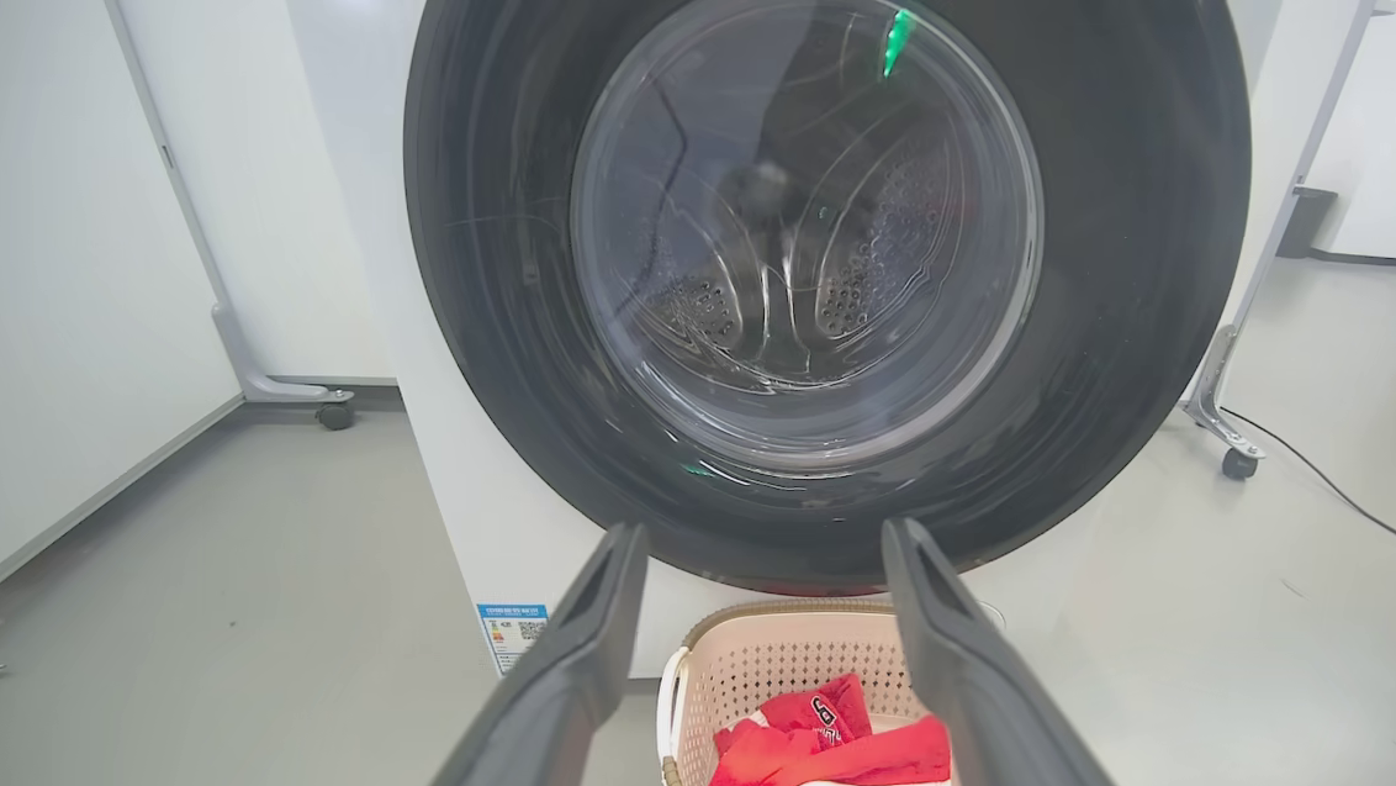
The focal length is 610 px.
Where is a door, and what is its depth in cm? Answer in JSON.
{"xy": [1126, 246], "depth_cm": 34.1}
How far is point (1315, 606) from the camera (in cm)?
75.2
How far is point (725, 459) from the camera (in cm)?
45.6
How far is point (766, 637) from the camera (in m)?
0.55
